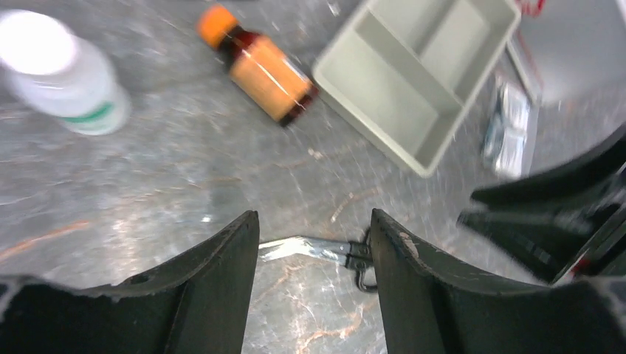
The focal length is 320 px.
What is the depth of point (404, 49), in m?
0.295
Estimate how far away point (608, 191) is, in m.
0.182
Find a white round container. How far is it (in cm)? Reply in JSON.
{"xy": [59, 73], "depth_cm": 14.6}
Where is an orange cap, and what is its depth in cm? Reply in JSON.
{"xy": [218, 21], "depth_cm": 23.2}
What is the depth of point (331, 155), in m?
0.297
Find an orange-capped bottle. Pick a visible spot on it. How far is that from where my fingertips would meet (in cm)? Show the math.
Where the fingertips would meet: at (313, 217), depth: about 14.9 cm
Orange-capped bottle: at (263, 73), depth: about 23.5 cm
Ahead = object depth - fingertip depth = 23.5 - 14.9 = 8.6 cm
Right of the fingertips: about -3.8 cm
Down from the fingertips: about -9.6 cm
Distance = sqrt(ahead^2 + right^2 + down^2) = sqrt(8.6^2 + (-3.8)^2 + (-9.6)^2) = 13.4 cm
